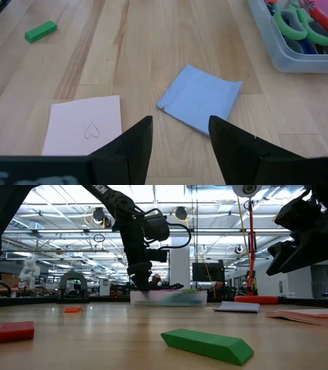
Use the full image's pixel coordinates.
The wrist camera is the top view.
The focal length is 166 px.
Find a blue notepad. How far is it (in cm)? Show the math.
Location: (200, 97)
Opposite edges: (174, 80), (229, 112)
Size in pixels = √((229 − 174)² + (112 − 80)²) = 64 px
Actual size ≈ 7.5 cm
Depth = focal length × actual size ÷ size in pixels = 166 × 7.5 ÷ 64 = 19.5 cm
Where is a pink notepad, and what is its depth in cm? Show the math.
Location: (85, 128)
Opposite edges: (48, 129), (120, 123)
Size in pixels = √((120 − 48)² + (129 − 123)²) = 72 px
Actual size ≈ 7.4 cm
Depth = focal length × actual size ÷ size in pixels = 166 × 7.4 ÷ 72 = 17.1 cm
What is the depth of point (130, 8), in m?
0.301
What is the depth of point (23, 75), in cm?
22.2
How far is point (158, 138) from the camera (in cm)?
17.6
